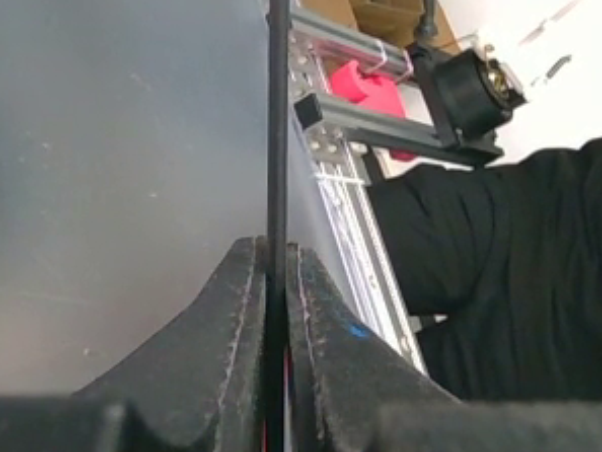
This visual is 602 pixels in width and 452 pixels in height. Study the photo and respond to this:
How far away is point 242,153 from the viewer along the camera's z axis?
692mm

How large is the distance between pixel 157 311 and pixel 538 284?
596 mm

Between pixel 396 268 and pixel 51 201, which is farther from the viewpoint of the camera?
pixel 396 268

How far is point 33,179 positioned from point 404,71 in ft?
1.887

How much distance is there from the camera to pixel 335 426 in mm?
69

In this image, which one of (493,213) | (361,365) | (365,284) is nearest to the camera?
(361,365)

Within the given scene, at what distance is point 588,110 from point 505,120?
3.204 feet

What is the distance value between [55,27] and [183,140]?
0.436 ft

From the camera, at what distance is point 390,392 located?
81mm

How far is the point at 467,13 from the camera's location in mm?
2206

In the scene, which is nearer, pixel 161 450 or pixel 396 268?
pixel 161 450

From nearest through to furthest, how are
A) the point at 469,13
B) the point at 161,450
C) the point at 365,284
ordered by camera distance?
the point at 161,450, the point at 365,284, the point at 469,13

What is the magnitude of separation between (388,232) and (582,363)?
312 millimetres

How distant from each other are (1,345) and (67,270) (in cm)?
7.0

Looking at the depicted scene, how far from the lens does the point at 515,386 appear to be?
100.4 centimetres

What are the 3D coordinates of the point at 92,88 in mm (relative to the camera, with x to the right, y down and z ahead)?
(-154, -102, 579)

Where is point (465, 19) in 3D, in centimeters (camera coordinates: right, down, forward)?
(46.2, -58.3, 221.0)

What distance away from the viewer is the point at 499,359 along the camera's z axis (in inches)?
39.24

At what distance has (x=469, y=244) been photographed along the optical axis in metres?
0.962

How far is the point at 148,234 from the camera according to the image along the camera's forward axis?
1.856 feet

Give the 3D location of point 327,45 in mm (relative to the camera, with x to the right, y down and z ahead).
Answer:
(28, -195, 849)

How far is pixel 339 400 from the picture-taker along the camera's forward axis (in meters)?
0.077

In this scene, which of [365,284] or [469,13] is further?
[469,13]
